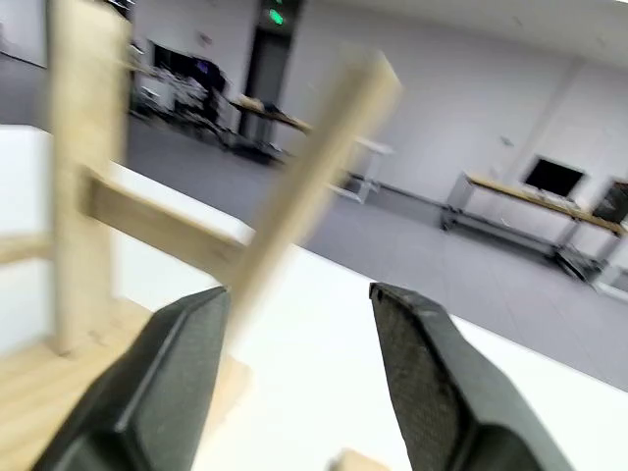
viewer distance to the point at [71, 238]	17.9cm.
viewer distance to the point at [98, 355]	22.0cm.
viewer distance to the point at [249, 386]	24.9cm.
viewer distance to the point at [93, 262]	19.7cm.
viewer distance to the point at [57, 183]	16.3cm.
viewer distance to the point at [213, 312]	8.6cm.
